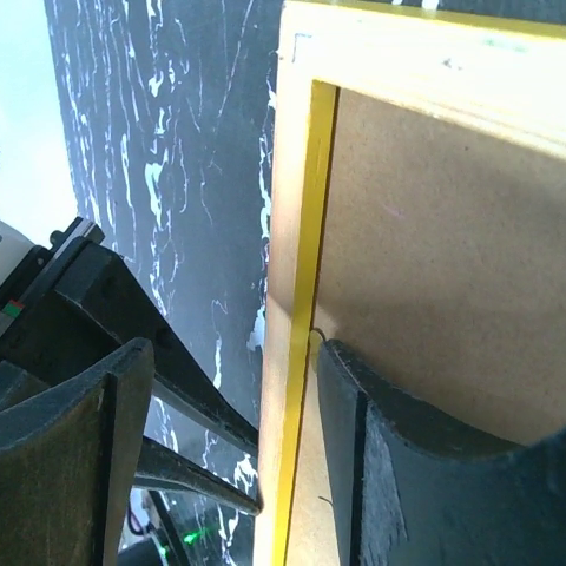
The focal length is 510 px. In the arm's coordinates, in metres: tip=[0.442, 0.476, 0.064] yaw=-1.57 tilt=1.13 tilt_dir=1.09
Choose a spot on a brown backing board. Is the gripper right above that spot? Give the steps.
Brown backing board: pixel (538, 289)
Spot straight below the gripper: (290, 332)
Error right in the picture: about 0.069 m
Error up in the picture: about 0.041 m
Picture right, in the arm's axes = (cos(yaw), sin(yaw)) = (cos(-1.57), sin(-1.57)) = (0.001, -1.000)
Picture up, in the arm's axes = (-sin(yaw), cos(yaw)) = (1.000, 0.001)
Move = error right * picture right + error up * picture up = 0.069 * (0.001, -1.000) + 0.041 * (1.000, 0.001) = (0.041, -0.069) m
Target = tip + move = (0.442, 0.476) + (0.041, -0.069) = (0.483, 0.407) m
Distance to move = sqrt(0.041^2 + (-0.069)^2) = 0.080 m
Lined up (within 0.02 m)? 0.080 >= 0.02, so no
